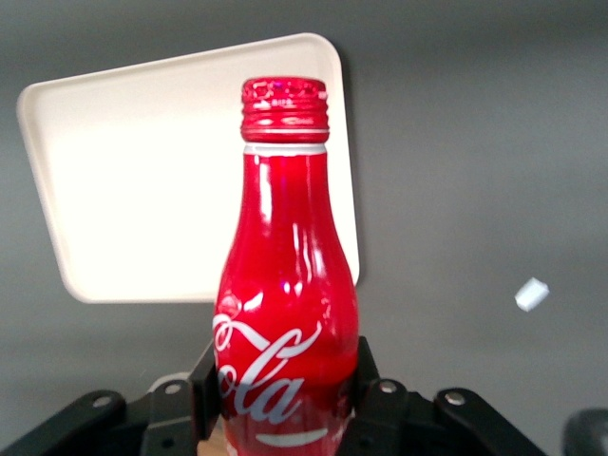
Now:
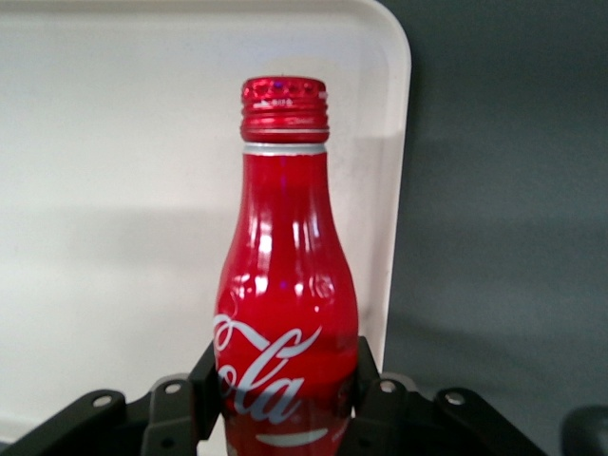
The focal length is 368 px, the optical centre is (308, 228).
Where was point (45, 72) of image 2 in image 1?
[148, 101]
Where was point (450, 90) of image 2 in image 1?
[365, 72]
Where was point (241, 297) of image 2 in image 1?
moved
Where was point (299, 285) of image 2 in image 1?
moved
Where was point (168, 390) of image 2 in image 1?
on the gripper
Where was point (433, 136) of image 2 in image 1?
[360, 98]
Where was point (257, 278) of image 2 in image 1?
moved
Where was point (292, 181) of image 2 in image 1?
moved
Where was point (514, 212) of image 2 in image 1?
[410, 131]
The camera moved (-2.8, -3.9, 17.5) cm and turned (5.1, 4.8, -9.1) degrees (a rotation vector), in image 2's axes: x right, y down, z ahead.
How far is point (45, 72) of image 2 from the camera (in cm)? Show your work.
Match in image 1: (148, 101)
Lens distortion: small
With the camera's turn undone = (148, 101) rotated by (-5.1, -4.8, 9.1) degrees = (136, 106)
Parallax in x = 136 - 45 = 91 px
Pixels from centre = 136 - 308 = -172 px
Depth = (focal length · move right - pixels from centre · move ahead) / parallax = (368 · (-2.8) - (-172) · 17.5) / 91 = (-1030.4 - (-3010)) / 91 = 1979.6 / 91 = 21.8 cm
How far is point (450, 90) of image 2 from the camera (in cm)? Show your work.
Match in image 1: (365, 72)
Lens distortion: small
With the camera's turn undone = (365, 72) rotated by (-5.1, -4.8, 9.1) degrees = (353, 119)
Parallax in x = 353 - 450 = -97 px
Pixels from centre = 353 - 308 = 45 px
Depth = (focal length · move right - pixels from centre · move ahead) / parallax = (368 · (-2.8) - 45 · 17.5) / (-97) = (-1030.4 - 787.5) / (-97) = -1817.9 / (-97) = 18.7 cm
